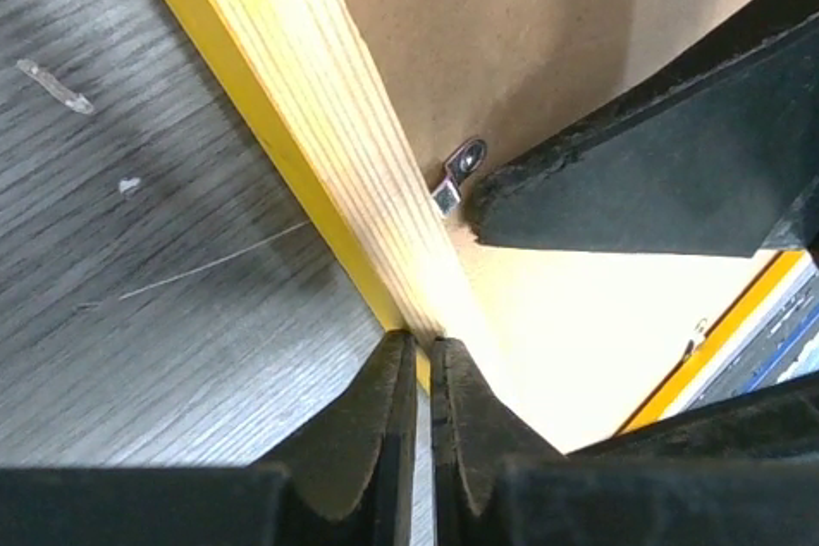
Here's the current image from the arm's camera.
Operator: Is the small metal clip seen at (463, 161) left or right of the gripper, and by how much? Tell me briefly.
Robot: From here, 9 mm right.
Operator: Along the approach vector, what's the offset from the TCP to the small metal clip seen at (463, 161)? Tell me briefly.
Robot: Roughly 29 mm ahead of the tips.
